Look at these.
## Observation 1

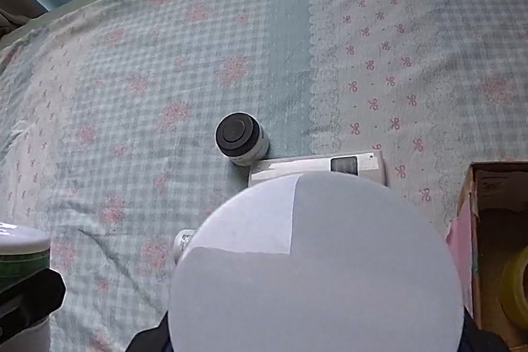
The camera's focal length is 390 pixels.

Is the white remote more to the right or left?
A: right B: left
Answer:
A
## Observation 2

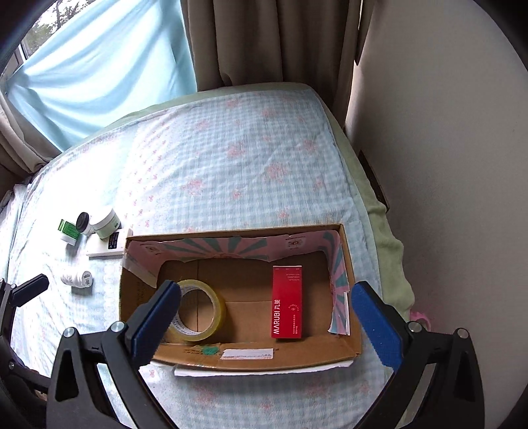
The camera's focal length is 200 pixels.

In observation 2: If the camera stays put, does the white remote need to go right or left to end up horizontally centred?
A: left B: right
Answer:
B
